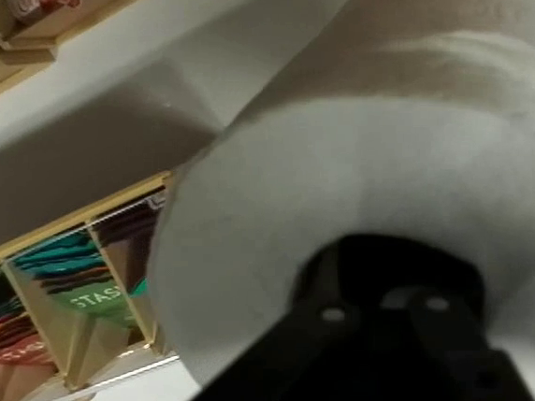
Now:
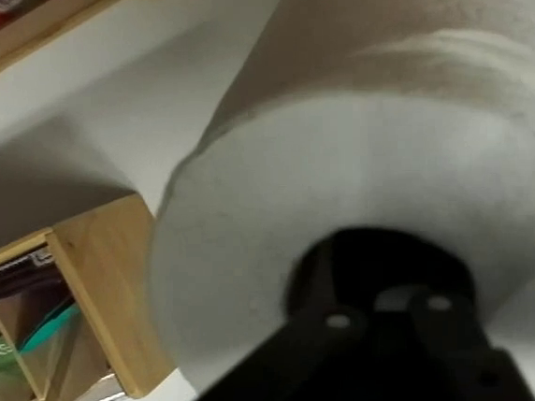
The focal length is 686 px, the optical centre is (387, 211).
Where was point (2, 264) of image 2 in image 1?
[117, 208]
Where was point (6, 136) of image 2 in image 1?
[105, 86]
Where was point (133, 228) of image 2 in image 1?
hidden
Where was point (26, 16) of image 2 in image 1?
out of view
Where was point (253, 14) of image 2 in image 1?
out of view
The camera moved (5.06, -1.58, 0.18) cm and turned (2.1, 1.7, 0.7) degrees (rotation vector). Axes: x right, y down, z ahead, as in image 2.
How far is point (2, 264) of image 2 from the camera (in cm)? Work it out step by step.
In image 1: (117, 208)
Lens distortion: small
Corrected for the turn = (117, 208) rotated by (-2.1, -1.7, -0.7) degrees = (93, 237)
Shift in x = 93 − 2 = 91 px
Pixels from centre = 93 − 387 = -294 px
Depth = (focal length × move right − pixels from centre × move ahead) ÷ shift = (686 × 5.06 − (-294) × 0.18) ÷ 91 = (3471.16 − (-52.92)) ÷ 91 = 3524.08 ÷ 91 = 38.7 cm
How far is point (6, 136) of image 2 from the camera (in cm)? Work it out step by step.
In image 1: (105, 86)
Lens distortion: small
Corrected for the turn = (105, 86) rotated by (-2.1, -1.7, -0.7) degrees = (81, 114)
Shift in x = 81 − 6 = 75 px
Pixels from centre = 81 − 387 = -306 px
Depth = (focal length × move right − pixels from centre × move ahead) ÷ shift = (686 × 5.06 − (-306) × 0.18) ÷ 75 = (3471.16 − (-55.08)) ÷ 75 = 3526.24 ÷ 75 = 47.0 cm
